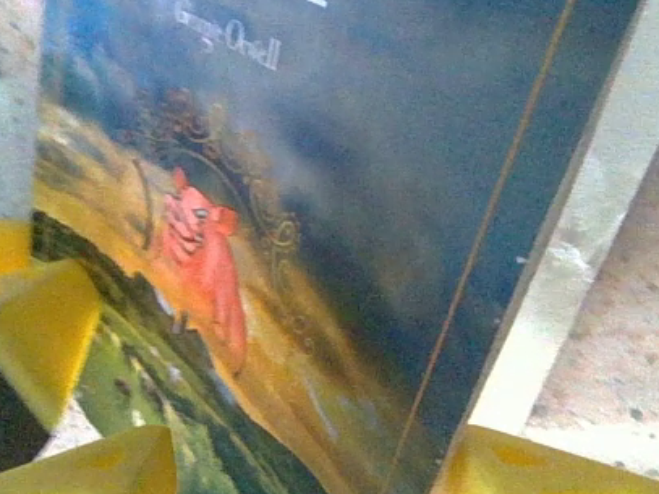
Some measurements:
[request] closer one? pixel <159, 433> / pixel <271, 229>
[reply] pixel <159, 433>
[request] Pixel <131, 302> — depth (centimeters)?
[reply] 15.3 cm
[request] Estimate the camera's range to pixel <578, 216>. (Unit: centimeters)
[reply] 11.6 cm
